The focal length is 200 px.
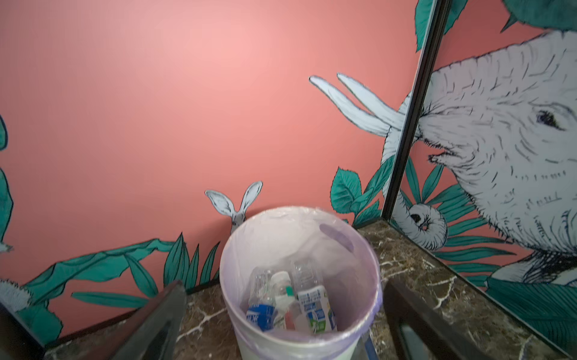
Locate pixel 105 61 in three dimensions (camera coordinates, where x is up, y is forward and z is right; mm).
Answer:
(195, 375, -330)

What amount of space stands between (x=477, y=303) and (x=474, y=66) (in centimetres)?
63.3

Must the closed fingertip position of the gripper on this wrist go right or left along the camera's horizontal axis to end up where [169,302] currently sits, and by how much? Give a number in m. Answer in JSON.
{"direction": "left", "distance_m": 0.044}

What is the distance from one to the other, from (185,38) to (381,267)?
817 millimetres

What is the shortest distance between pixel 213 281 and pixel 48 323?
1.268 feet

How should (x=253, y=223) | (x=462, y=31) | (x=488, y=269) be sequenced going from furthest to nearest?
(x=488, y=269)
(x=462, y=31)
(x=253, y=223)

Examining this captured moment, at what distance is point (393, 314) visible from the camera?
0.088m

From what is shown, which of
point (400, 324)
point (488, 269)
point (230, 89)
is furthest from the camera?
point (488, 269)

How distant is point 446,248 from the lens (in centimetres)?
74.3

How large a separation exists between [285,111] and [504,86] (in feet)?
1.891

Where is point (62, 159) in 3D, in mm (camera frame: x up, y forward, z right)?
(27, 399, -436)

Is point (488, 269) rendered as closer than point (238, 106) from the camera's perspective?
No

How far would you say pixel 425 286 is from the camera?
62.5 centimetres

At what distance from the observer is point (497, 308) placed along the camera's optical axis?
0.567 m

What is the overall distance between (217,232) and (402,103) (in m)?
0.764

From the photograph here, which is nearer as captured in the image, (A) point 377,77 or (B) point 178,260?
(B) point 178,260

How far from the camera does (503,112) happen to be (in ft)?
1.771

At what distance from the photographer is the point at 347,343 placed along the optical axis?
0.827 feet

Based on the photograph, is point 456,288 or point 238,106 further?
point 456,288

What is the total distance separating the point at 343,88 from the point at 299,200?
0.365 m

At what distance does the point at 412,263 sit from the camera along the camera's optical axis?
69.8 centimetres

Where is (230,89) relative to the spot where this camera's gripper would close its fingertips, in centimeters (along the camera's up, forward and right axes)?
(23.9, 39.1, -12.5)

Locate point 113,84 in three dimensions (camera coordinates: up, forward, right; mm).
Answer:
(161, 392, -327)

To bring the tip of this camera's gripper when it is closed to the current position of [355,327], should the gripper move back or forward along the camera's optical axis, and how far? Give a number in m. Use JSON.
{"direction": "forward", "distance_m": 0.158}

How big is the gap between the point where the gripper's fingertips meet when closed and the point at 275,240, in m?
0.405

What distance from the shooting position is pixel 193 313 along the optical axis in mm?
556

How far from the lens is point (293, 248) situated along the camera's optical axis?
0.505 meters
